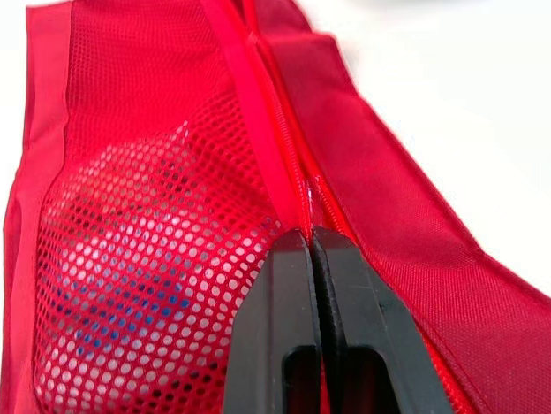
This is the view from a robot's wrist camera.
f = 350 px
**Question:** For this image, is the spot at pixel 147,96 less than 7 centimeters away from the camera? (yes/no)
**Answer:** no

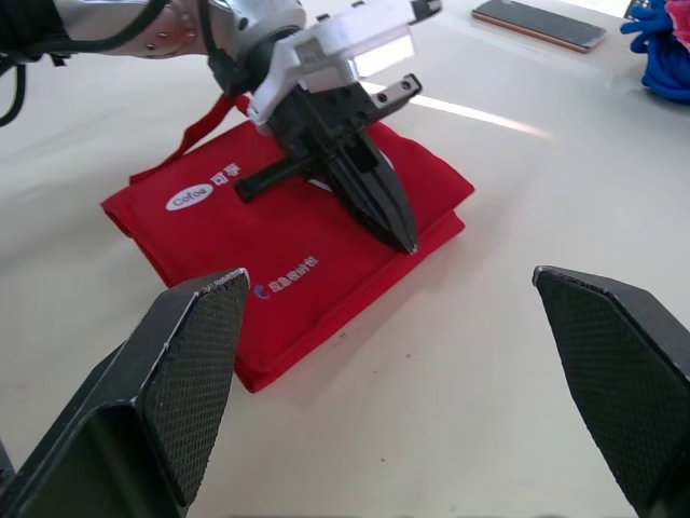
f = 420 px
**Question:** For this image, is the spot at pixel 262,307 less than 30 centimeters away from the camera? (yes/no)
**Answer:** yes

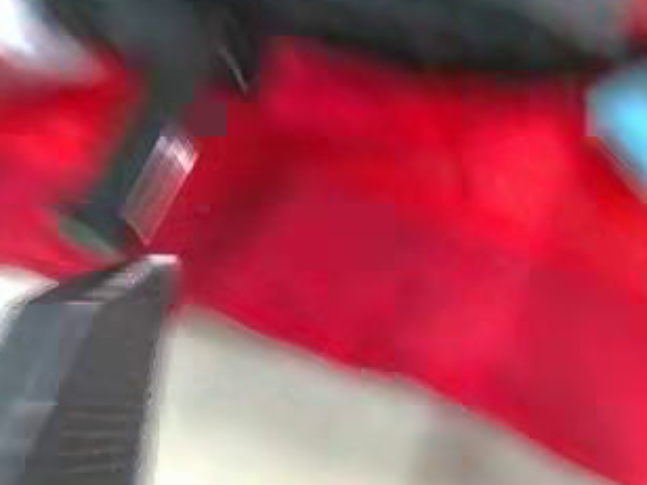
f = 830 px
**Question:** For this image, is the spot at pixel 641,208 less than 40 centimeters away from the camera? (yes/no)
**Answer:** yes

